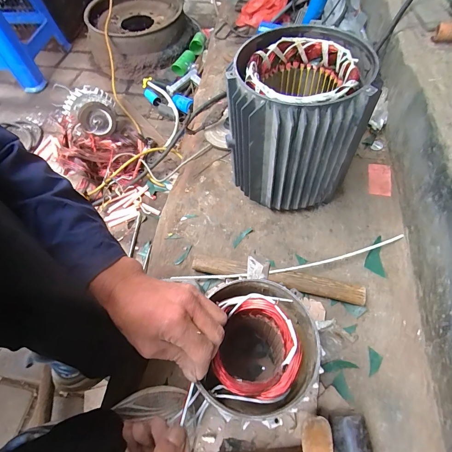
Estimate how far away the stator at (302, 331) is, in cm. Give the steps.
Opposite edges: (258, 279), (258, 420)
Physical size ≈ 20.1 cm
Apparent size = 420 - 279 = 141 px
Focal length ≈ 280 px
Depth = focal length · physical size / apparent size = 280 · 20.1 / 141 = 39.9 cm
